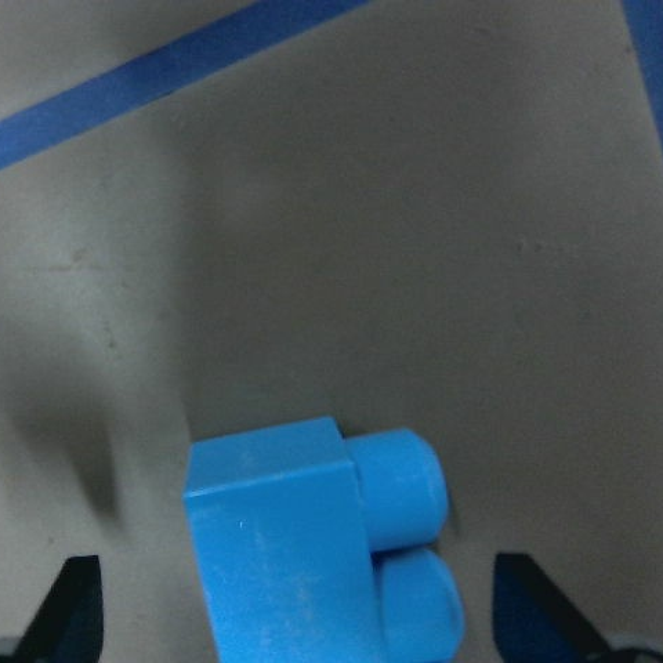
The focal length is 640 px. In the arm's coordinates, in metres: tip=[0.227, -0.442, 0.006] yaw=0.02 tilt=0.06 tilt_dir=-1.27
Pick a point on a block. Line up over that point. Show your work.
Block: pixel (303, 537)
Where the gripper would land: (300, 563)
Error right in the image ~ -0.001 m
Error up in the image ~ 0.017 m
Image right, in the arm's axes = (cos(yaw), sin(yaw)) = (cos(0.02), sin(0.02)) = (1.000, 0.020)
Image up, in the arm's axes = (-sin(yaw), cos(yaw)) = (-0.020, 1.000)
Move = error right * image right + error up * image up = -0.001 * (1.000, 0.020) + 0.017 * (-0.020, 1.000) = (-0.001, 0.017) m
Target = tip + move = (0.227, -0.442) + (-0.001, 0.017) = (0.226, -0.425) m
Length of the move = sqrt((-0.001)**2 + 0.017**2) = 0.017 m
Lined up before the move (within 0.02 m)? 0.017 < 0.02, so yes
